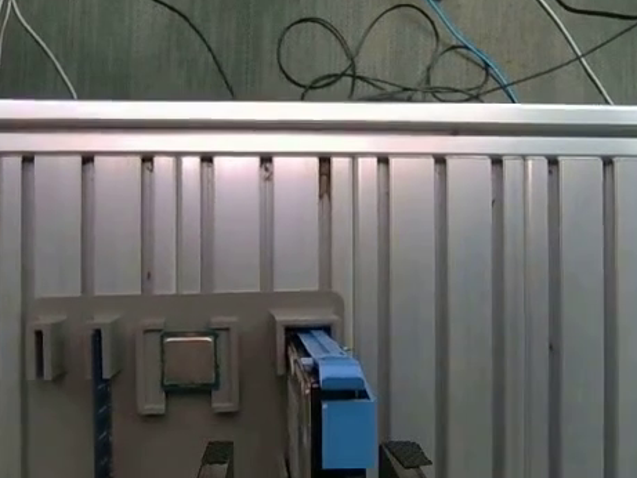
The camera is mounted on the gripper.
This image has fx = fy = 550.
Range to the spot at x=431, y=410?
14.9 in
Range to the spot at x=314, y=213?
14.7 in
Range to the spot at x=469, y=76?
50.4 in
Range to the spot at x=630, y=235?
15.8 in
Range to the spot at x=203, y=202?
14.6 in
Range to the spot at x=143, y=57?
46.7 in
